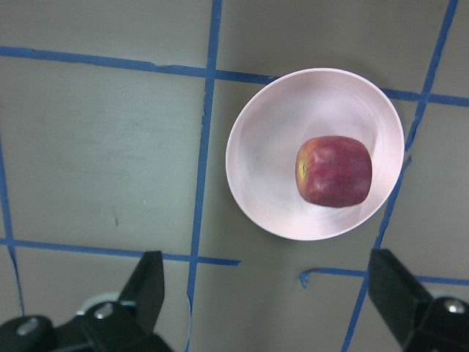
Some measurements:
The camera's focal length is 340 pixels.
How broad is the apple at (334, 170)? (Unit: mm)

The span of the apple at (334, 170) from edge to edge is 74 mm.

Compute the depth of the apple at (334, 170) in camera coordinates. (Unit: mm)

The apple at (334, 170) has a depth from the camera of 322 mm.

